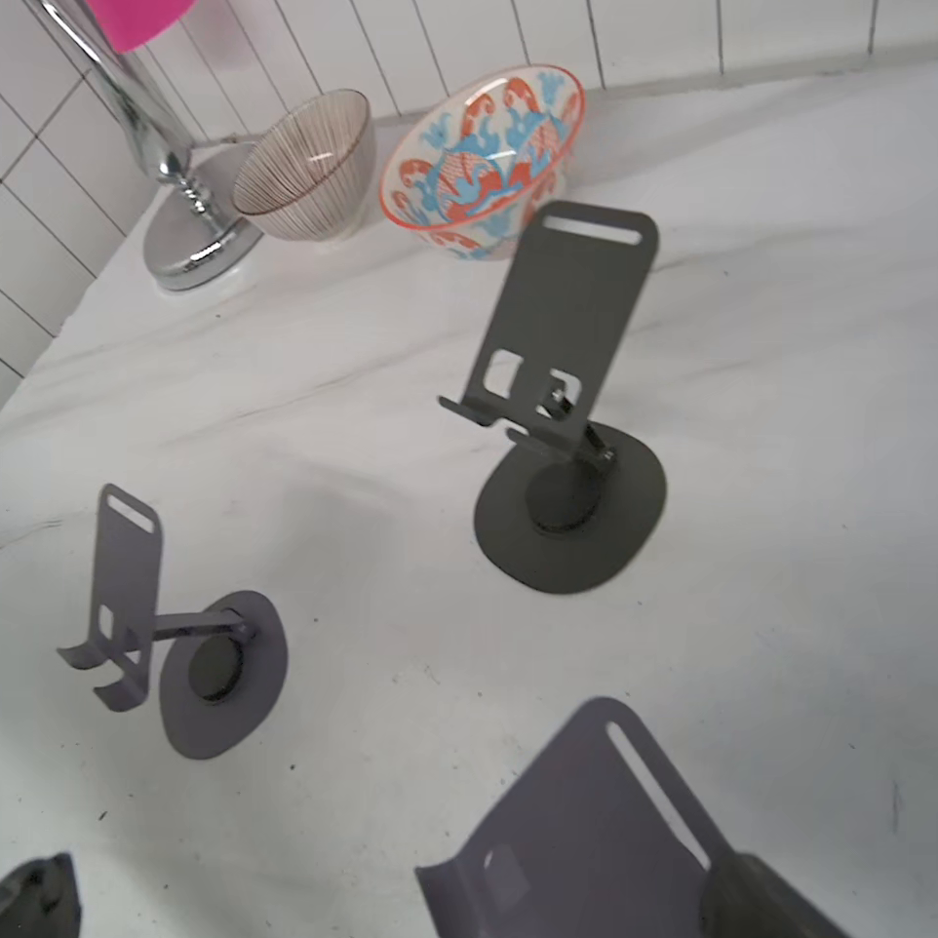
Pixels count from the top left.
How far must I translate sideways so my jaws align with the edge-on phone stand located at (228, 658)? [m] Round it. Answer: Left: 0.08 m.
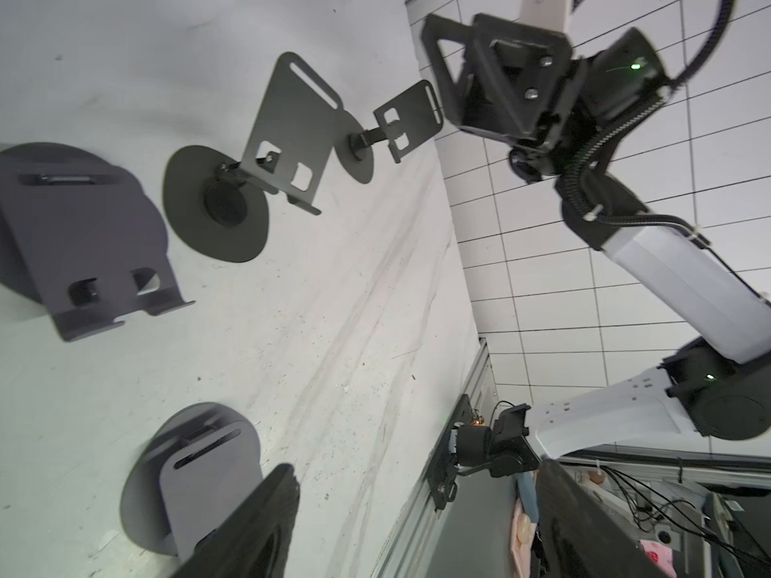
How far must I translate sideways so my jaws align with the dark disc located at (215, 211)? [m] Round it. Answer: Left: 0.14 m.
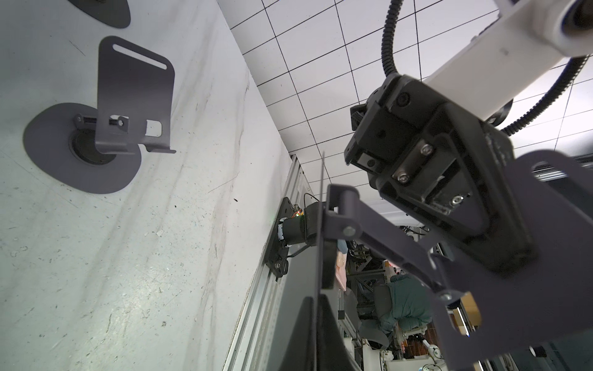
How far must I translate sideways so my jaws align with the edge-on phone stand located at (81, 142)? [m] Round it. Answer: Left: 0.22 m.
